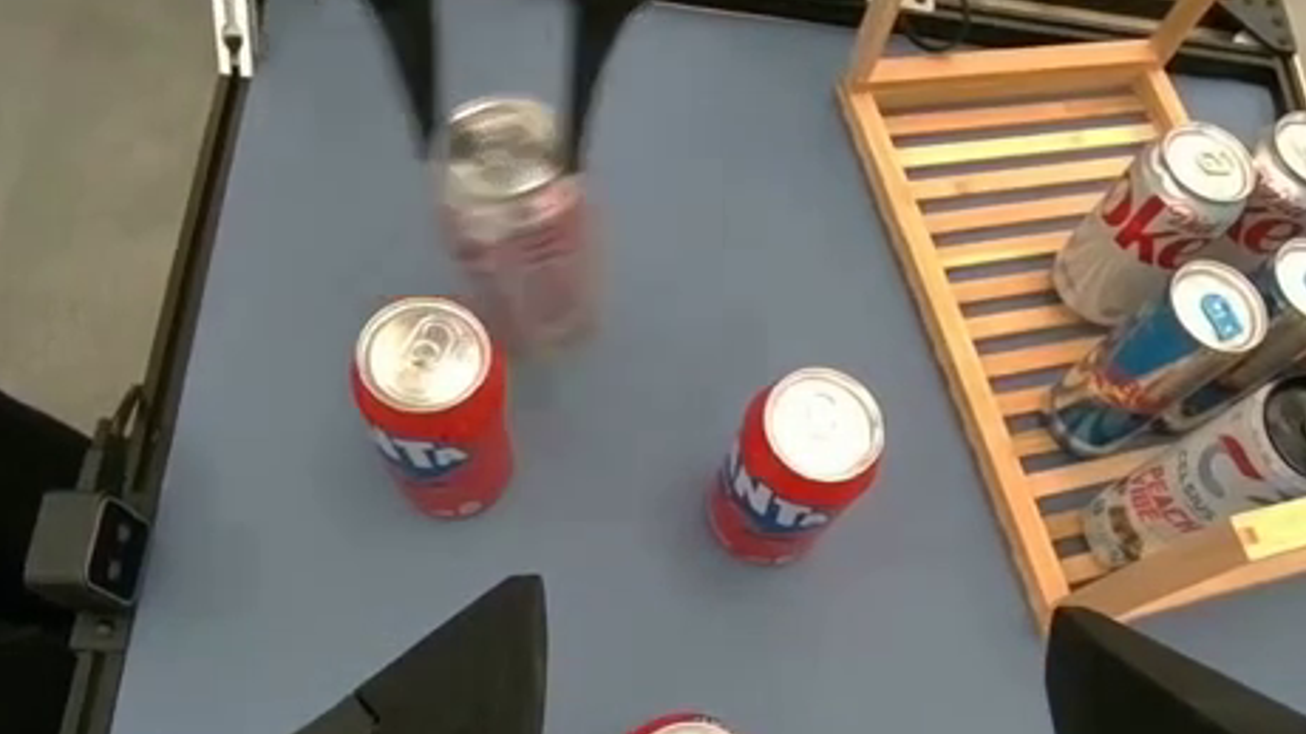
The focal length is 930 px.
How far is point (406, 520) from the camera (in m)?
0.475
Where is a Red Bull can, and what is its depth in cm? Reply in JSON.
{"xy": [1191, 335], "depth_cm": 44.1}
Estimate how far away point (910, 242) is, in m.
0.577
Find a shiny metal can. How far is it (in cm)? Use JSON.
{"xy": [1171, 202], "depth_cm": 49.2}
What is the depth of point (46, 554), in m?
0.394
